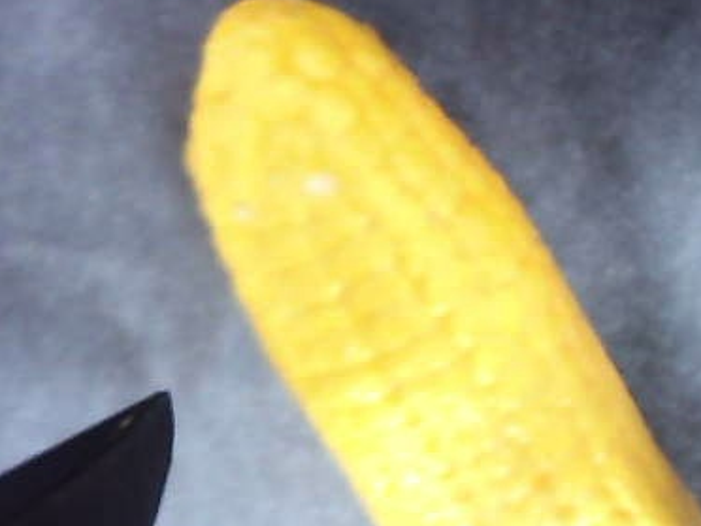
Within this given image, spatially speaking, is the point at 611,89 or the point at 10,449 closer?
the point at 611,89

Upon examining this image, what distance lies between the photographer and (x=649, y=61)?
12.6 centimetres

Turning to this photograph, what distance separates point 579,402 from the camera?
109 mm

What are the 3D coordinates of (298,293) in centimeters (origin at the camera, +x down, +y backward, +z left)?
(0.4, -10.5, 0.6)

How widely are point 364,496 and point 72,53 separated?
7.4cm

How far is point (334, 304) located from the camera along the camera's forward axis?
10.3 centimetres

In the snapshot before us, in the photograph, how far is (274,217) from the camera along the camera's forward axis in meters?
0.102

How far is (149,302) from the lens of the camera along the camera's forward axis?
0.140 meters

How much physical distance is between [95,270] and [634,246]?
0.085 metres

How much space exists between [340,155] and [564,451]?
4.7 centimetres

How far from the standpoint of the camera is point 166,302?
0.140 metres

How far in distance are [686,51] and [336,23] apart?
2.23 inches

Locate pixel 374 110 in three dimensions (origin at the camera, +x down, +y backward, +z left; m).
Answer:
(-0.018, -0.101, -0.003)

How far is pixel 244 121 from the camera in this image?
101 mm

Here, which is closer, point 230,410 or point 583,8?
point 583,8

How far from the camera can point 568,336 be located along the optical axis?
0.363ft

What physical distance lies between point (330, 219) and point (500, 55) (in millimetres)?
44

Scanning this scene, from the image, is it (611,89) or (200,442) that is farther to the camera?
(200,442)

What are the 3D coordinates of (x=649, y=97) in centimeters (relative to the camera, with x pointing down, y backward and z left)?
(-2.6, -12.8, -4.6)

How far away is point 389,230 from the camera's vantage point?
0.332 feet

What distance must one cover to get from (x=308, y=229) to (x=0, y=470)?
80 mm
